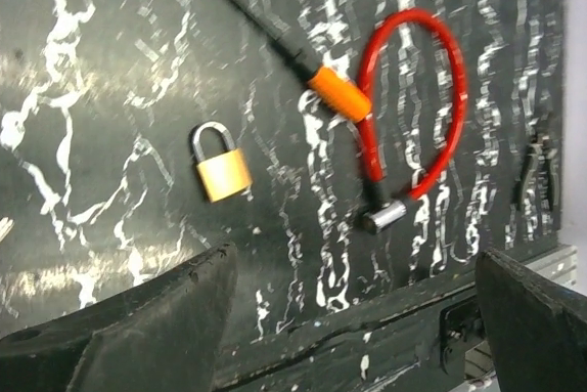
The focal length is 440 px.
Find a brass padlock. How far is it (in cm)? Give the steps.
Location: (223, 170)
Opposite edges: (204, 123), (232, 194)
Apparent span = √((232 - 204)² + (194 - 123)²) = 76 px
Actual span ≈ 5.9 cm
Depth = focal length · actual span / apparent span = 440 · 5.9 / 76 = 34.2 cm
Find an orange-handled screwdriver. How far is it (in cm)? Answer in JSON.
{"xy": [334, 88], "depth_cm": 39.1}
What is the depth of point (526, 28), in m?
0.64
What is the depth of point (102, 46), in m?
0.29
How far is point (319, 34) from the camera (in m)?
0.40
